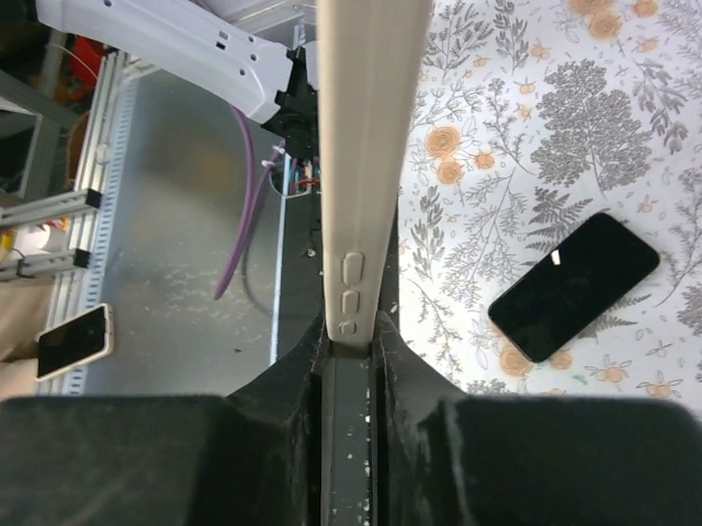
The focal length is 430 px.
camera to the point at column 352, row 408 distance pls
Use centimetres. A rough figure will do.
46
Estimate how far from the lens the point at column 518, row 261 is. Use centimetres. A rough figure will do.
43
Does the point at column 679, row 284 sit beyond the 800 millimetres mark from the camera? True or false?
false
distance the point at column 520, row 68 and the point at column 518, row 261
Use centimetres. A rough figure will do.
23
